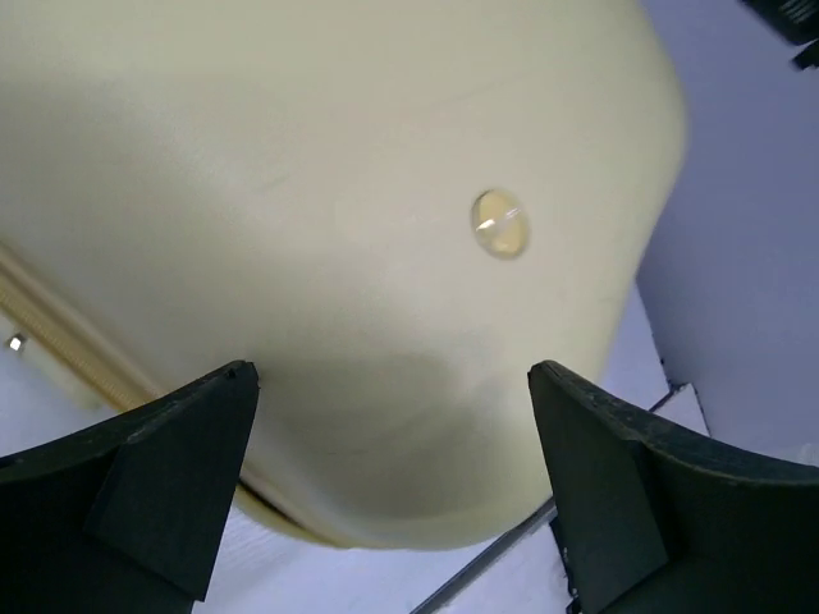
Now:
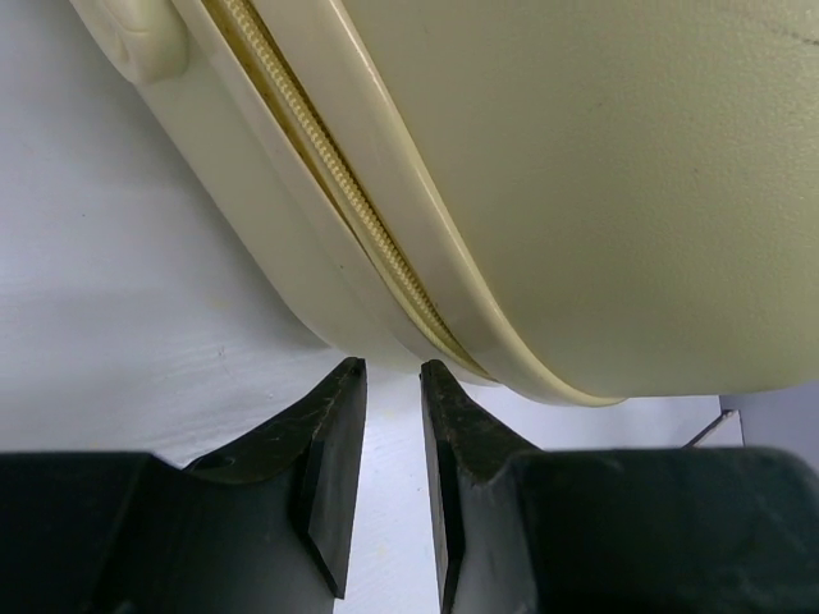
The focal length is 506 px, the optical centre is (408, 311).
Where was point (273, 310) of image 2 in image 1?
hidden
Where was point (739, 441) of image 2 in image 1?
[693, 412]
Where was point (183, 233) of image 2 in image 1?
[54, 390]
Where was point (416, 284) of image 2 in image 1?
moved
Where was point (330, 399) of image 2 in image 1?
on the gripper
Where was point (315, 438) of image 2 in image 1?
on the gripper
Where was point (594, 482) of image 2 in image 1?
on the gripper
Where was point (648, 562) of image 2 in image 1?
on the gripper
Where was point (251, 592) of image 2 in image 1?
on the gripper
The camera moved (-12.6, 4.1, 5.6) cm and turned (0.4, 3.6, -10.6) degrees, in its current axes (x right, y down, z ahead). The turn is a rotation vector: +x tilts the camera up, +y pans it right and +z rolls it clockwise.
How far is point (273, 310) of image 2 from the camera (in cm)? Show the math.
In image 1: hidden, so can't triangulate
Depth ≈ 23.6 cm
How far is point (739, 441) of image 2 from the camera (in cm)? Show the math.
In image 1: (693, 412)
Lens distortion: small
Without the rotation = (693, 412) rotated by (-0.4, -3.6, 10.6) degrees = (630, 459)
Disparity in x = 630 - 739 = -109 px
Pixels from centre = 630 - 408 = 222 px
Depth = (focal length * move right - pixels from centre * move ahead) / disparity = (506 * (-12.6) - 222 * 5.6) / (-109) = (-6375.6 - 1243.2) / (-109) = -7618.8 / (-109) = 69.9 cm
